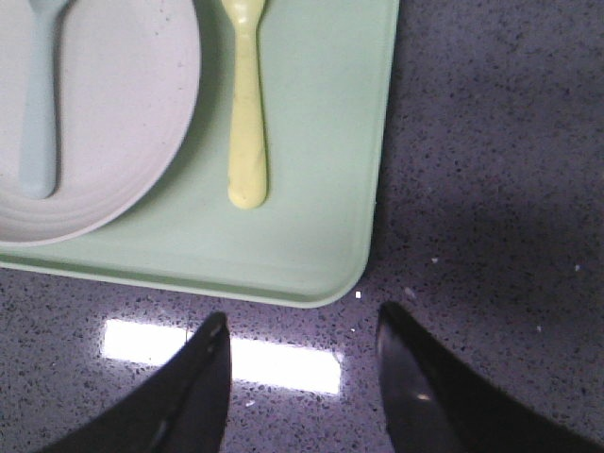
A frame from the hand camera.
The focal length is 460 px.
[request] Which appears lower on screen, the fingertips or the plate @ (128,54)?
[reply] the fingertips
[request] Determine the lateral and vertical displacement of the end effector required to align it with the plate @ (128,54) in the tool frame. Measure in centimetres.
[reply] 10.4 left, 6.3 up
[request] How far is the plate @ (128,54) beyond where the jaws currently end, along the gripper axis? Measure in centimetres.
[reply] 19.0
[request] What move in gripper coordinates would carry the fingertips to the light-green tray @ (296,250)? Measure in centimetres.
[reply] 0.5 left, 3.9 down, 13.8 forward
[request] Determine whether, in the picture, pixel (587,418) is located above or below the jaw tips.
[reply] below
